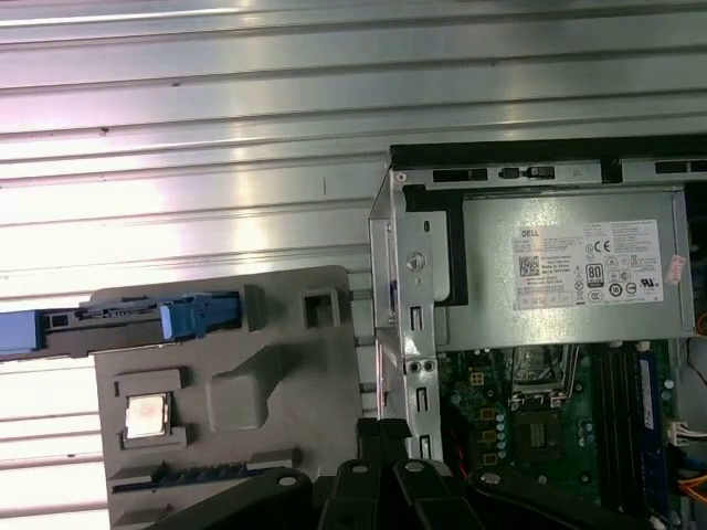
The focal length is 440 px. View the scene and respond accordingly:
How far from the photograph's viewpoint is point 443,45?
392mm

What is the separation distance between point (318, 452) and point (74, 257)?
26.8 cm

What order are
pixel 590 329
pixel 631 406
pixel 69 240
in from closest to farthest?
pixel 590 329, pixel 631 406, pixel 69 240

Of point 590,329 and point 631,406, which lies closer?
point 590,329

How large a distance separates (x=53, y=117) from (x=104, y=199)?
0.087 m

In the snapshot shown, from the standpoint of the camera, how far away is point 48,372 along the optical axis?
371mm

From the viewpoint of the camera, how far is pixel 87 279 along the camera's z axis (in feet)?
1.231

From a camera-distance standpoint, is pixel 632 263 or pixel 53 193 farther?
pixel 53 193

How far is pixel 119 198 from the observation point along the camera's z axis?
379mm

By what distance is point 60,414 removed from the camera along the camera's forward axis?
0.370m

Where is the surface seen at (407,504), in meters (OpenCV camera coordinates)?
(0.012, 0.052, 0.097)

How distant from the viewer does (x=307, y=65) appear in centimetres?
38.8

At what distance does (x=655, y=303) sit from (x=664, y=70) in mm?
296

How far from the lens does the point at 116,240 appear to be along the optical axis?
377 mm

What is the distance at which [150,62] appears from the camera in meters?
0.385

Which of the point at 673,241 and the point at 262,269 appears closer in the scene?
the point at 673,241

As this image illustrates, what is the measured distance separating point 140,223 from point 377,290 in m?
0.213

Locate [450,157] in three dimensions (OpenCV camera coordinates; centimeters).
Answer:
(4.8, -5.5, 21.3)

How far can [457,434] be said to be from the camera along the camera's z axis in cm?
22.1

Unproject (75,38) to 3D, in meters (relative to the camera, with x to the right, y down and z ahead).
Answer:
(-0.245, -0.206, 0.385)

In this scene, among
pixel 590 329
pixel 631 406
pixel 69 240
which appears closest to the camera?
pixel 590 329

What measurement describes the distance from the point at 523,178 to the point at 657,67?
11.92 inches

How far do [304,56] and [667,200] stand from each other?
0.304 m
